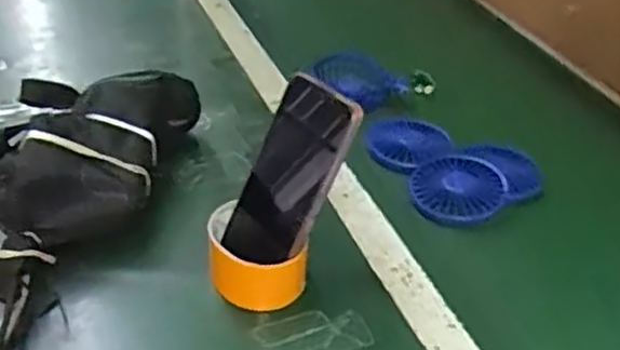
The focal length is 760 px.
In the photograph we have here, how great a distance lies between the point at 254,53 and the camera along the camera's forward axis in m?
0.950

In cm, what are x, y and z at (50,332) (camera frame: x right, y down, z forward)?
(-19.4, 11.7, 55.0)

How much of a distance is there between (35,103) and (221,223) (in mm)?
291

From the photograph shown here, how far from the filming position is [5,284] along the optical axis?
0.544m

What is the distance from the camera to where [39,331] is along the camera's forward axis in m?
0.547

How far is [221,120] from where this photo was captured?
79.2 centimetres

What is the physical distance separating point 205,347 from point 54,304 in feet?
0.405

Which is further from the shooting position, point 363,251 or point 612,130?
point 612,130

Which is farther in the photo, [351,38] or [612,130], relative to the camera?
[351,38]

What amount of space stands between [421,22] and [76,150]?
0.692m

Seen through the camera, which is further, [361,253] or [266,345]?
[361,253]

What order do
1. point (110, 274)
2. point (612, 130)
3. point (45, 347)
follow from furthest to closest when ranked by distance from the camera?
point (612, 130)
point (110, 274)
point (45, 347)

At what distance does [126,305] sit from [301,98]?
8.17 inches

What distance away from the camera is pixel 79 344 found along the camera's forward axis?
0.537m

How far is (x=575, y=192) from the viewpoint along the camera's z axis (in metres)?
0.707

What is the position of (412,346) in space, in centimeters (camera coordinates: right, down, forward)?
(7.3, 12.4, 55.0)

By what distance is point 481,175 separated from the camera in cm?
72.0

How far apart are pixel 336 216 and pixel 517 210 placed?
0.179 metres

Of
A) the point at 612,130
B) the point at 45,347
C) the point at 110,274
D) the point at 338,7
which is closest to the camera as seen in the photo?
the point at 45,347

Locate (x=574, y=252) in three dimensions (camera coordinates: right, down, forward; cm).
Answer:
(24.2, 7.1, 71.5)

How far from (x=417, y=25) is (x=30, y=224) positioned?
0.750 metres

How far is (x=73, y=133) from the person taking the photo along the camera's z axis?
24.82 inches

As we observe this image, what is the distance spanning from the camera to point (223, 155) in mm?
753
